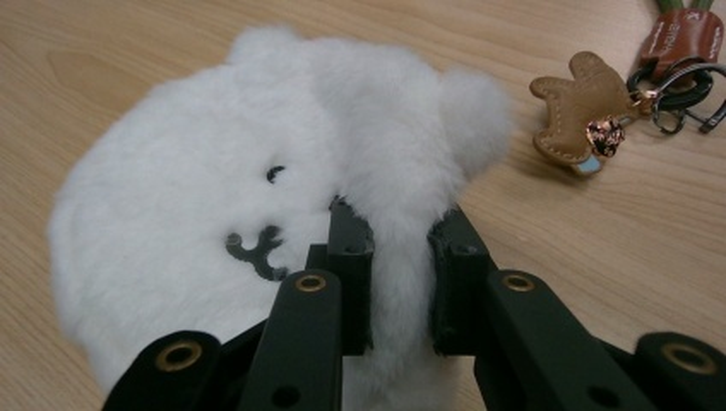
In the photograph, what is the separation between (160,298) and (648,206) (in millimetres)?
158

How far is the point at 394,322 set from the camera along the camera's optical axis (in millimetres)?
78

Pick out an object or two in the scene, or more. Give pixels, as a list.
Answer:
- white plush bear keychain (257,197)

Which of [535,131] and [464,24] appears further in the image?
[464,24]

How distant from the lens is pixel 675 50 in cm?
15.3

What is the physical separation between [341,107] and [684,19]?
168 millimetres

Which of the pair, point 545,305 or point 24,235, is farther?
point 24,235

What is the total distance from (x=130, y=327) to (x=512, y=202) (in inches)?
4.87

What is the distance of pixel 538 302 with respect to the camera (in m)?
0.063

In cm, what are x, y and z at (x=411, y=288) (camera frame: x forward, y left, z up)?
(7.9, -1.0, -1.8)

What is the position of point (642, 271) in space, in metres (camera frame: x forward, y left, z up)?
(0.121, -0.092, -0.022)

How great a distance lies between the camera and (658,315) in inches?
4.49

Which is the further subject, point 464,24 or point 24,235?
point 464,24

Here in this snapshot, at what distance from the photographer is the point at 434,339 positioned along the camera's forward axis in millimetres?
79

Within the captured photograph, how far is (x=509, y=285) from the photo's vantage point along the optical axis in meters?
0.069

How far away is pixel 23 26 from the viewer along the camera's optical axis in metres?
0.218

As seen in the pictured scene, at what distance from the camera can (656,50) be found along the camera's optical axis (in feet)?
0.520

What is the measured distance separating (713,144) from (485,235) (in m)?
0.099
